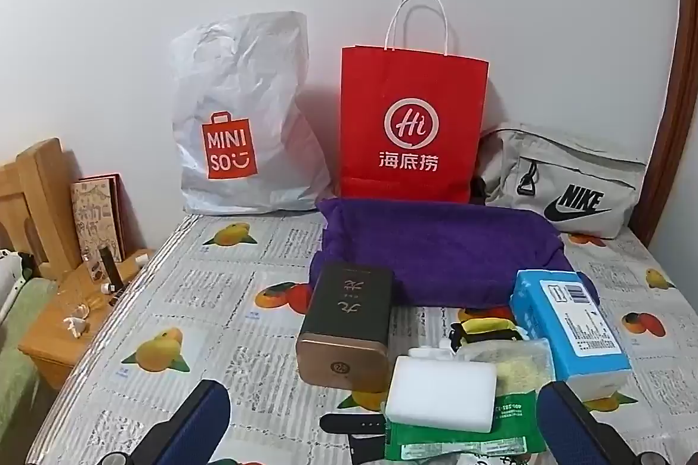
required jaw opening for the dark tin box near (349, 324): 77 mm
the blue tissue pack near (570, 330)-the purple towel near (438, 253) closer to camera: the blue tissue pack
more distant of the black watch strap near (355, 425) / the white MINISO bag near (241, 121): the white MINISO bag
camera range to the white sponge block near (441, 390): 263 mm
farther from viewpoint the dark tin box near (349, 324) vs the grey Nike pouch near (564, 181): the grey Nike pouch
